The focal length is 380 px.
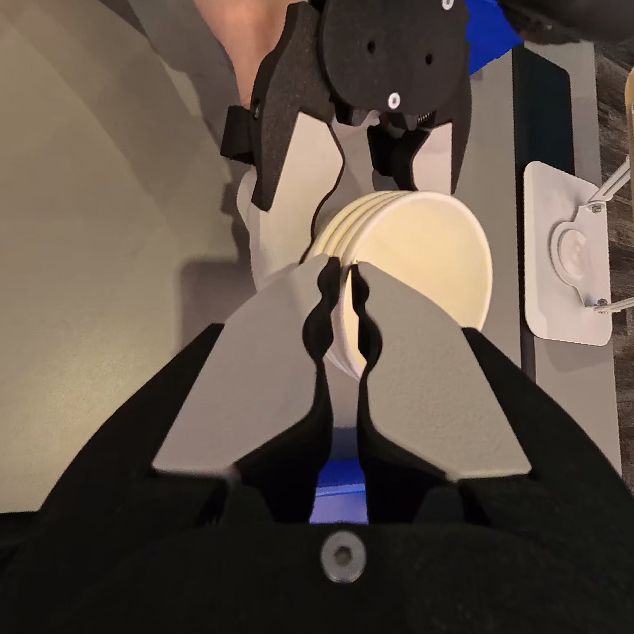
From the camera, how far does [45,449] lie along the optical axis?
259mm

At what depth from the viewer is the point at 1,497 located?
250 millimetres

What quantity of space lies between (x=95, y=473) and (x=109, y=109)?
0.304 metres

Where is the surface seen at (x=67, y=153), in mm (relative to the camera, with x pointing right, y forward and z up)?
(-172, 272, 115)

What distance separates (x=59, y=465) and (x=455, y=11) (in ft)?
1.086

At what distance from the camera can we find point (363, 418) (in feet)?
0.238

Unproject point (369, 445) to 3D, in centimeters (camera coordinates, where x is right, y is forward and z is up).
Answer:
(1.0, 7.1, -2.4)

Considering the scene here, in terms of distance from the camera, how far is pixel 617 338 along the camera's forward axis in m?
1.643

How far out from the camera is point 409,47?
0.463 ft

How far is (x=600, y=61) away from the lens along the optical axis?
1814 millimetres

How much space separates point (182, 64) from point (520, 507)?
1.204ft

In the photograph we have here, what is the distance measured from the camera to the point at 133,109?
0.288 metres

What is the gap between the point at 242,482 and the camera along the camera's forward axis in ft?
0.212

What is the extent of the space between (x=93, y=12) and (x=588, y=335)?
602 millimetres

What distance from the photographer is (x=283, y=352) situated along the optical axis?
87 mm

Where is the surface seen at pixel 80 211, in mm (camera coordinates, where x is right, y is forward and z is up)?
(-162, 273, 75)
